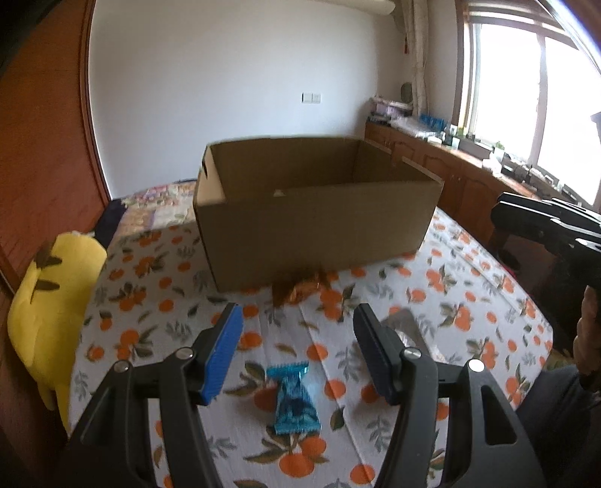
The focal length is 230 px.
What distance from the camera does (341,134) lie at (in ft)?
6.61

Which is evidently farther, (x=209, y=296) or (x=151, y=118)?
(x=151, y=118)

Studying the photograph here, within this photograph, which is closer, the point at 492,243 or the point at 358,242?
the point at 358,242

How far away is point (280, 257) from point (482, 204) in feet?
4.70

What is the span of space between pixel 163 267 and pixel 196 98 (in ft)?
5.87

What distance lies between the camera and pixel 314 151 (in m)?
0.42

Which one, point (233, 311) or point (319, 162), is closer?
point (233, 311)

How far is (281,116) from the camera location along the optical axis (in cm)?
175.6

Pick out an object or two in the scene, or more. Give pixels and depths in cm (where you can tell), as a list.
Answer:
- yellow plush toy [52,300]
- clear packet [409,330]
- brown cardboard box [319,232]: 24.2 cm
- brown wrapper [300,289]: 25.2 cm
- blue snack packet [295,398]: 15.9 cm

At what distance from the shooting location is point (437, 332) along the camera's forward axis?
222 millimetres

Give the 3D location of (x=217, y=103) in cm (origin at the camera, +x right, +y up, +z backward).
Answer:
(-65.9, 118.3, -151.3)

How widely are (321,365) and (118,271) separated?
0.32 metres

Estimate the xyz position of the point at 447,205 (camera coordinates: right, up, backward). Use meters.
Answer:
(1.037, 0.305, -1.354)

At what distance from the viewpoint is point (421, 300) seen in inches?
10.26

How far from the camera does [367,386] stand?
0.18 m

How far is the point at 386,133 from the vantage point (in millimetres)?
1762

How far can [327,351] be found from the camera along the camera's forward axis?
8.25 inches

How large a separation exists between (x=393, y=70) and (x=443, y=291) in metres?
2.45
